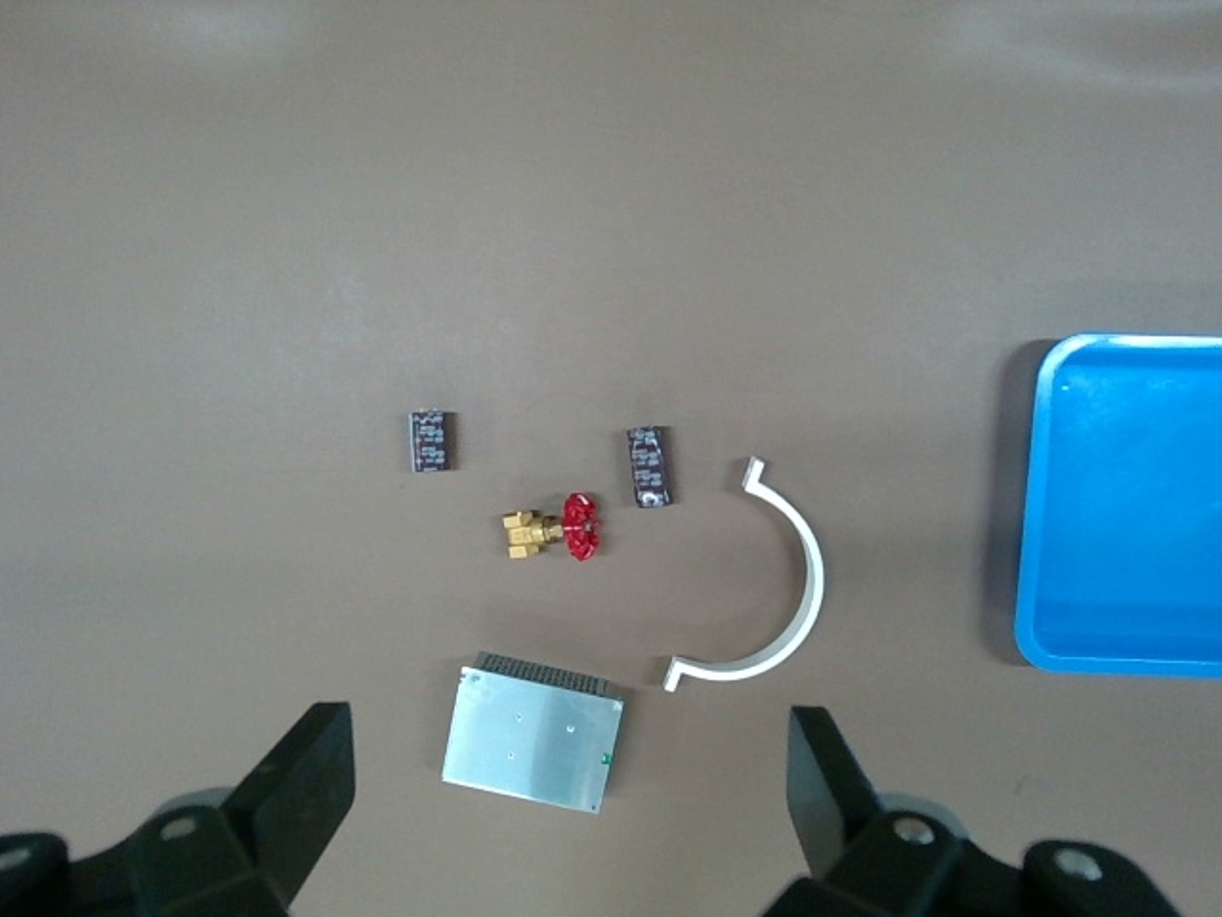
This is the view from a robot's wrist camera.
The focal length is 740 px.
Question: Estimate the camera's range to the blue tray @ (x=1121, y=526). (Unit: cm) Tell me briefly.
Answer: From the viewpoint of this photo, the blue tray @ (x=1121, y=526) is 59.0 cm away.

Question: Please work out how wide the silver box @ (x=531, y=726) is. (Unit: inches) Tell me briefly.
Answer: Edge to edge, the silver box @ (x=531, y=726) spans 5.1 in.

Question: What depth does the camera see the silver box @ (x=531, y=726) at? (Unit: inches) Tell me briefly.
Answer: Measured from the camera, the silver box @ (x=531, y=726) is 22.8 in away.

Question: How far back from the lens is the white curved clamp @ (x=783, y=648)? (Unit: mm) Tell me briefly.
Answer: The white curved clamp @ (x=783, y=648) is at a depth of 582 mm.

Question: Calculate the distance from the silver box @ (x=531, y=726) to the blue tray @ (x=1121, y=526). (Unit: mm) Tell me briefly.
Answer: The Euclidean distance from the silver box @ (x=531, y=726) to the blue tray @ (x=1121, y=526) measures 498 mm.

